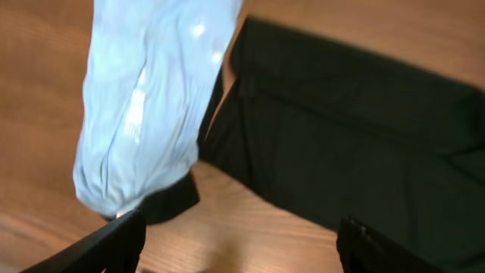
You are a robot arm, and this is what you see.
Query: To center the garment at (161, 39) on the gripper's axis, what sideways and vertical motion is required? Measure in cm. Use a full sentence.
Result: To line the gripper up with the garment at (161, 39), it should move 13.3 centimeters left and 4.0 centimeters up.
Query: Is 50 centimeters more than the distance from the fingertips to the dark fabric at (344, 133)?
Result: Yes
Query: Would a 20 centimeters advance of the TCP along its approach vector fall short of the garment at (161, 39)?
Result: Yes
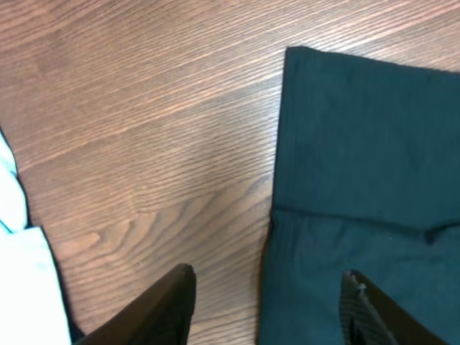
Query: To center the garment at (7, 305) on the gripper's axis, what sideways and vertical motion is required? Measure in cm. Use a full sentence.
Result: To line the gripper up with the garment at (7, 305), it should move 25.6 centimeters left and 18.6 centimeters down.
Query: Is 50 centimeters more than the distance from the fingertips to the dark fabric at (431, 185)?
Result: Yes
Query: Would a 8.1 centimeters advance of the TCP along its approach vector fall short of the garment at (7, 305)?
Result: Yes
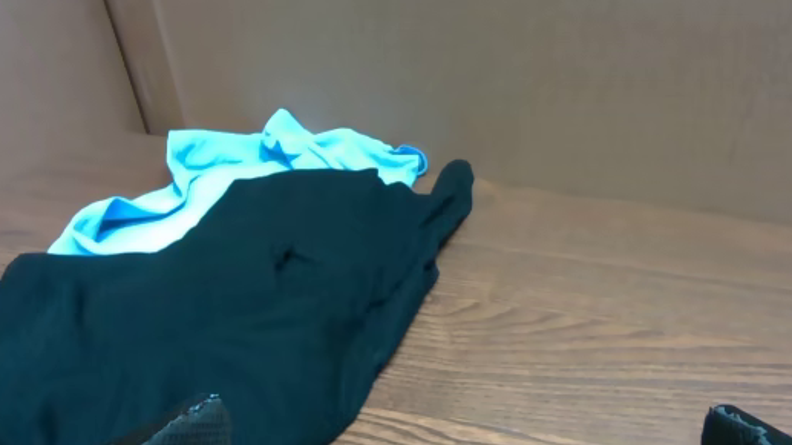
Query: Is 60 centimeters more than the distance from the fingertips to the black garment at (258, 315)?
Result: Yes
